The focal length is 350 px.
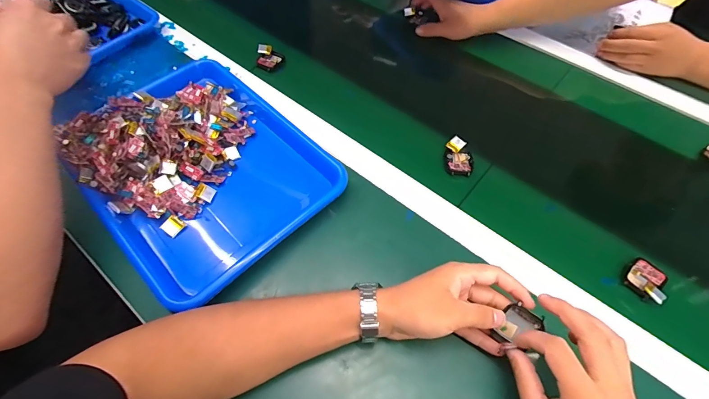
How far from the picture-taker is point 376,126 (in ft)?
3.503

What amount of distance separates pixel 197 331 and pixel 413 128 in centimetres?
86.5

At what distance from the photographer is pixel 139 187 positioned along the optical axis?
432 millimetres

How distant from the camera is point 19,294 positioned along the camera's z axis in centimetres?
30.9

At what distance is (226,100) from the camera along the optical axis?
511mm

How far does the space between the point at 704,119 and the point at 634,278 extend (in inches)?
14.31

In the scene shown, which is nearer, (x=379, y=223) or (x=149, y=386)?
(x=149, y=386)

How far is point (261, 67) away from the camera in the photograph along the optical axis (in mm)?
589

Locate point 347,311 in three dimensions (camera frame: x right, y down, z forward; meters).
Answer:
(-0.006, 0.103, 0.320)

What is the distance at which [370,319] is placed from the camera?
0.319 metres

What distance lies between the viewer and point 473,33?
635mm

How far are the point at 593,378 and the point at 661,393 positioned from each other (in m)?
0.169

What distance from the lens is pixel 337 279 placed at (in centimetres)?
41.5

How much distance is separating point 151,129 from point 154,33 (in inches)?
11.85

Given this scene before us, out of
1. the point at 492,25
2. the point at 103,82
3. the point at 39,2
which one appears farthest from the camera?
the point at 492,25

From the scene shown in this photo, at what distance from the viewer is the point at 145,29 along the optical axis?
1.986 feet

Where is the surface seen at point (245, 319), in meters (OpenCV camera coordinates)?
(-0.099, 0.109, 0.318)

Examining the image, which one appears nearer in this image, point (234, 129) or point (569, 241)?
point (569, 241)

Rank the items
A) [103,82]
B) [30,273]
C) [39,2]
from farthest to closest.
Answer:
[103,82] → [39,2] → [30,273]

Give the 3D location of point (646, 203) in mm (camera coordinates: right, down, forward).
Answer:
(705, 10, 848)

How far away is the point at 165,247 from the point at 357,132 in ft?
2.457

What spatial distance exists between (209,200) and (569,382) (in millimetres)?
407

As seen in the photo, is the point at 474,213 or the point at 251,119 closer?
the point at 474,213
